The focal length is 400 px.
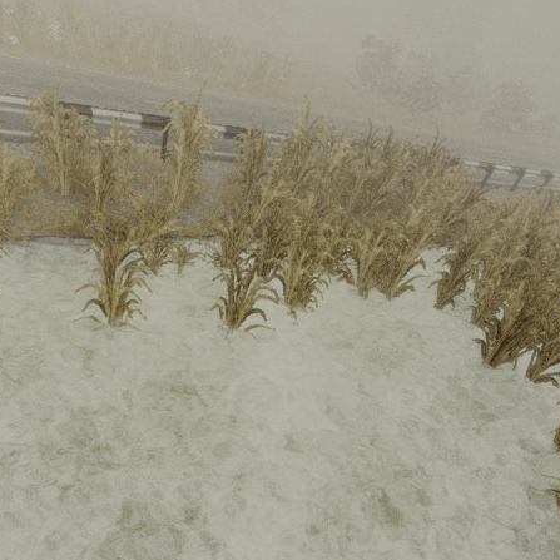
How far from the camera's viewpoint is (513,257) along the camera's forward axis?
28.3 ft

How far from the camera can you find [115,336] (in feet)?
16.8

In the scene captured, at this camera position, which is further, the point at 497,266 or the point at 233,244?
the point at 497,266

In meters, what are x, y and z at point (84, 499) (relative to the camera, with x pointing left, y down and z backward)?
(1.95, 2.19, -3.67)

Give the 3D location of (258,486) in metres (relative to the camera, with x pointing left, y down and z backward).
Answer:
(0.25, 2.36, -4.33)

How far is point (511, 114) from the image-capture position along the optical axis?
31.3m

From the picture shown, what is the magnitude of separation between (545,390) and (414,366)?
222 cm

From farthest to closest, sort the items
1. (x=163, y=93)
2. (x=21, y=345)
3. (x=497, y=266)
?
1. (x=163, y=93)
2. (x=497, y=266)
3. (x=21, y=345)

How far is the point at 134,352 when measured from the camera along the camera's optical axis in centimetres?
546

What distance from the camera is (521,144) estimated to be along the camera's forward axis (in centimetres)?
3188

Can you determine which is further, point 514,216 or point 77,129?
point 514,216

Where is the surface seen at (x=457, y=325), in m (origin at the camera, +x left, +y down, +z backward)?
(-3.41, 0.92, -7.98)

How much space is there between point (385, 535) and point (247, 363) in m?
2.82

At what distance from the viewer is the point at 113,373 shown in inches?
199

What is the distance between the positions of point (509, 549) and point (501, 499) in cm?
63

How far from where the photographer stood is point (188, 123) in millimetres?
6795

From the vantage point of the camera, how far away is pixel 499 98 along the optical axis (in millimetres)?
31352

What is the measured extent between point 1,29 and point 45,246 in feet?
46.4

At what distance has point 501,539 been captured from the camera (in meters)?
4.44

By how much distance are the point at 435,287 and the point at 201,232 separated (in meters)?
5.24

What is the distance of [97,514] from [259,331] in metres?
3.66

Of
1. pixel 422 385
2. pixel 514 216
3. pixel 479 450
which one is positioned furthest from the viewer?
pixel 514 216

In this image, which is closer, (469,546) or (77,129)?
(469,546)
